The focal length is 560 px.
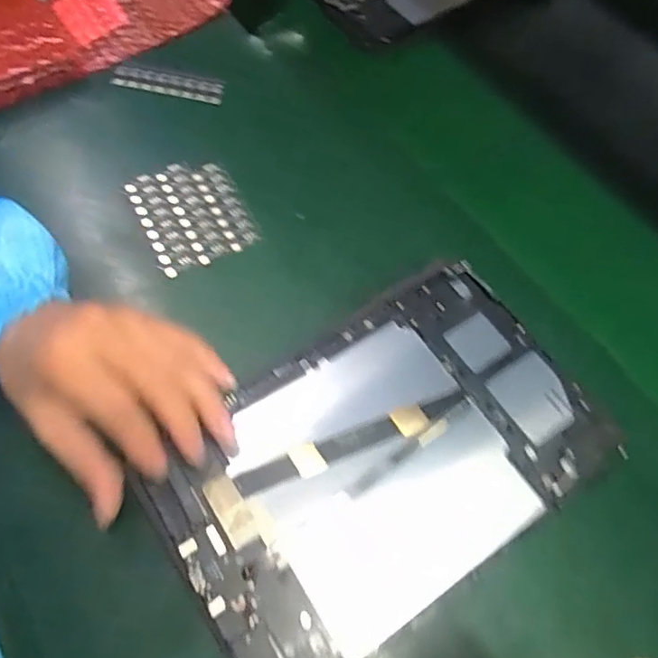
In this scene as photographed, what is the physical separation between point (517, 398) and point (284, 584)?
16.5cm

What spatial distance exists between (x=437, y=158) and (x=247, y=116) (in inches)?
6.34

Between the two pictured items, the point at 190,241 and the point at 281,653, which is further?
the point at 190,241

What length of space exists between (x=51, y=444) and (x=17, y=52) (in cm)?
34.0

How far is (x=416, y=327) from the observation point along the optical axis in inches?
13.68

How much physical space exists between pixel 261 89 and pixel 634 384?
0.364 meters

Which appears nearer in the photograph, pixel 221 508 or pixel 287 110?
pixel 221 508

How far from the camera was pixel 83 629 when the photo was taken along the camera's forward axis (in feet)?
0.967

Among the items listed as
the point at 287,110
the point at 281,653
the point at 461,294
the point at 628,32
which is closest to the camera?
the point at 281,653

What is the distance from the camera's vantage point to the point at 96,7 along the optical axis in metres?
0.486

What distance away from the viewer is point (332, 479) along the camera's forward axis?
1.002 ft

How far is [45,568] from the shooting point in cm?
30.3

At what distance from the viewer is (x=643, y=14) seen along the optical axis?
55.6 centimetres

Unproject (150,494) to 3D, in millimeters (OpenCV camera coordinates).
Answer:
(-94, 87, 292)

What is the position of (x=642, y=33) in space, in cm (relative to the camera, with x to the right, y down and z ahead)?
(30.0, -28.4, 55.1)

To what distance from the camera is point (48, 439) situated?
27.7 cm

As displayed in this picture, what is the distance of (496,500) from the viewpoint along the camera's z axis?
0.304 metres

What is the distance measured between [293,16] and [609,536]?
473mm

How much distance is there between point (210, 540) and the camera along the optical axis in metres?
0.284

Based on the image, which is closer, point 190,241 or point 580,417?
point 580,417

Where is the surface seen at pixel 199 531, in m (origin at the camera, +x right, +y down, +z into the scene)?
(-0.067, 0.103, 0.286)

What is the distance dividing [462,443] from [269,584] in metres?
0.126

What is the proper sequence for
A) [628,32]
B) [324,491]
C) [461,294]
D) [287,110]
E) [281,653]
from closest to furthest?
1. [281,653]
2. [324,491]
3. [461,294]
4. [287,110]
5. [628,32]
